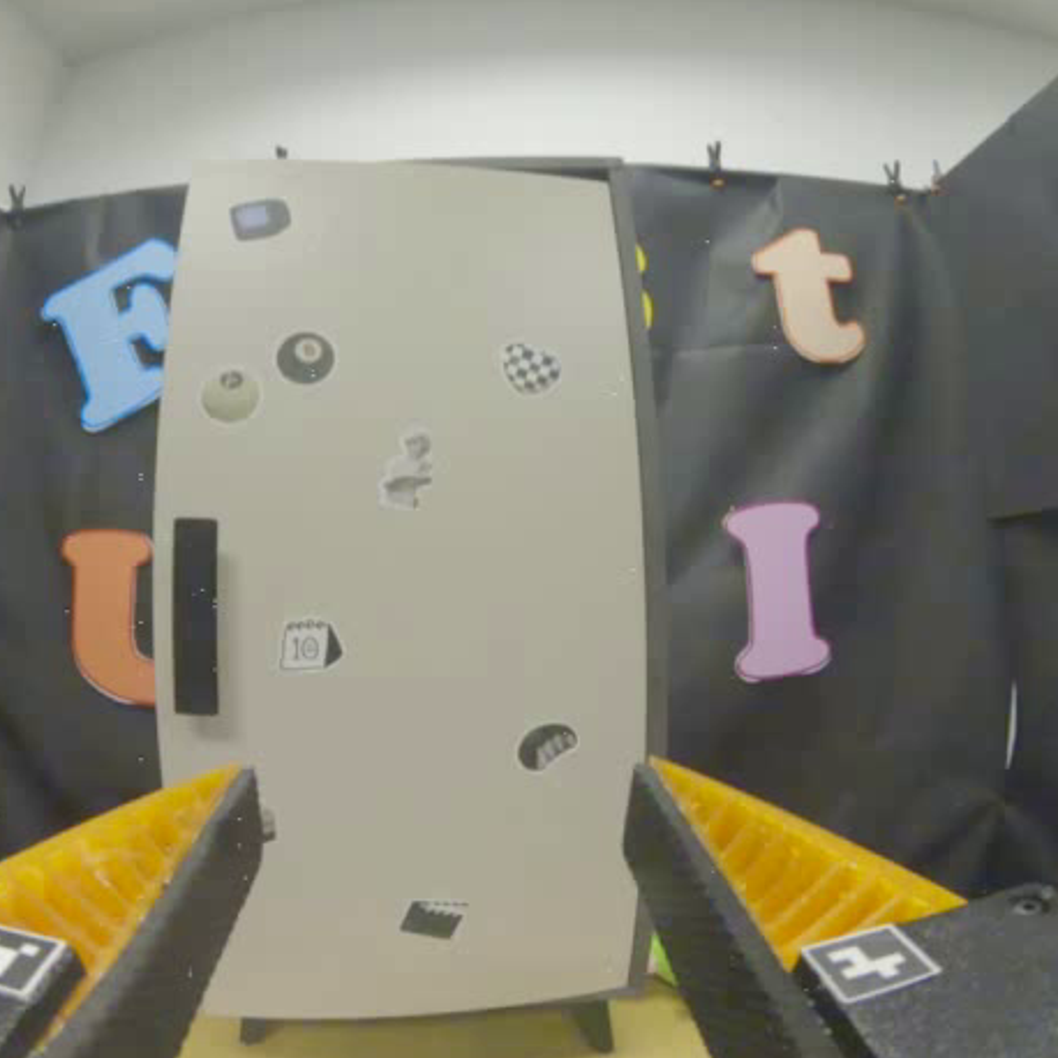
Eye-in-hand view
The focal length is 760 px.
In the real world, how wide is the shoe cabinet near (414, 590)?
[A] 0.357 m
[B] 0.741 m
A
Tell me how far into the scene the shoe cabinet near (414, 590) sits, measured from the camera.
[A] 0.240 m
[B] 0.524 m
B
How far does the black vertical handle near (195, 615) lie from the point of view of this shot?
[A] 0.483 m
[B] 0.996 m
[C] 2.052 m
A
